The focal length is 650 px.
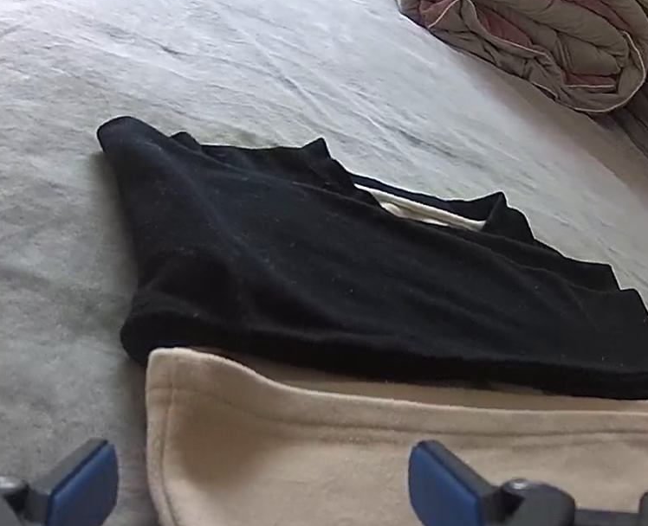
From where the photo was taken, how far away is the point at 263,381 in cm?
20.5

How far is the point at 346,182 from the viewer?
0.38m

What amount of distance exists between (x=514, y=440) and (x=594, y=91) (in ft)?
3.47

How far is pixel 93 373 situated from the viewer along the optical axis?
0.20 m

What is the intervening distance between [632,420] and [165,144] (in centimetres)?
29.0

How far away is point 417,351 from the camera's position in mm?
269

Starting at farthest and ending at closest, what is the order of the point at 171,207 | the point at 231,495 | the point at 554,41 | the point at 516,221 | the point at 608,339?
the point at 554,41
the point at 516,221
the point at 608,339
the point at 171,207
the point at 231,495

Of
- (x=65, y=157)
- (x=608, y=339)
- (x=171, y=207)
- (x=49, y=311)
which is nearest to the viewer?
(x=49, y=311)

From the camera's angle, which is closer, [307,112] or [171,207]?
[171,207]

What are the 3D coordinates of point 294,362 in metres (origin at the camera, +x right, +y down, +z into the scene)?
(-0.011, 0.037, 0.239)

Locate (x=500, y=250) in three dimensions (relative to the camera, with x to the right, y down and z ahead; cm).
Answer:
(11.6, -0.9, 41.8)

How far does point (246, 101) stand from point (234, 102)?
12mm

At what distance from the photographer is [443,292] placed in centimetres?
33.2

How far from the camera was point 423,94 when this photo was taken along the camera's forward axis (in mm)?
683

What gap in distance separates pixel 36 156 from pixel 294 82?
280 millimetres

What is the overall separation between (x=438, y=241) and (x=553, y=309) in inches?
3.34

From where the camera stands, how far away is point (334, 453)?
0.705 ft

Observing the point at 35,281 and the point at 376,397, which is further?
the point at 376,397

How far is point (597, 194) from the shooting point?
2.383ft

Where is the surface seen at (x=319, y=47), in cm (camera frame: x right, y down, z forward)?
(-0.2, -22.5, 65.2)

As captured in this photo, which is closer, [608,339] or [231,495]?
[231,495]

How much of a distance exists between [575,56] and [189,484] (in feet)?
3.85

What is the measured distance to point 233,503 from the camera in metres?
0.18
